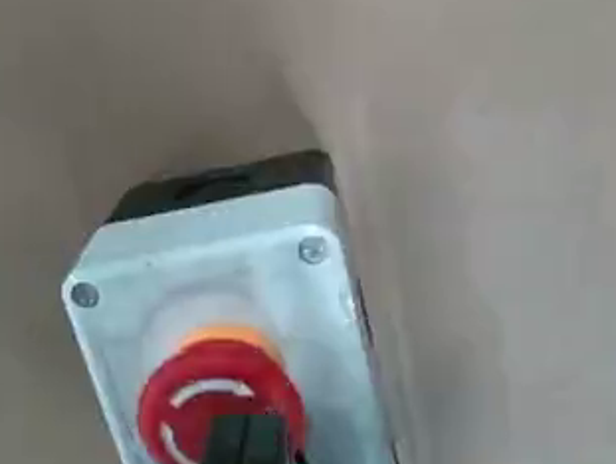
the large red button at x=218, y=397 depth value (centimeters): 18
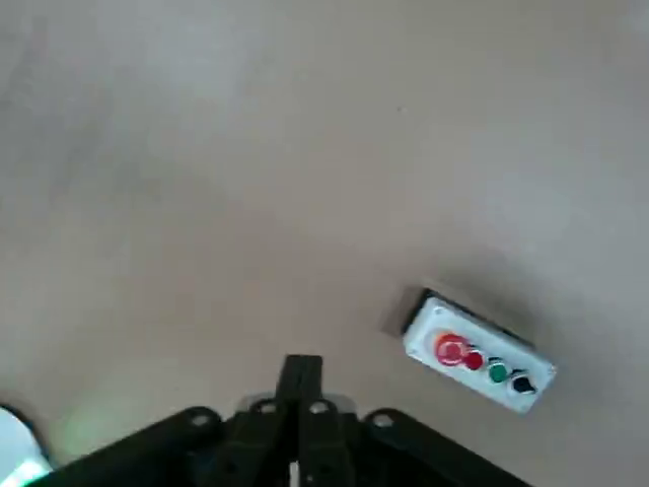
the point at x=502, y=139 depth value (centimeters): 47
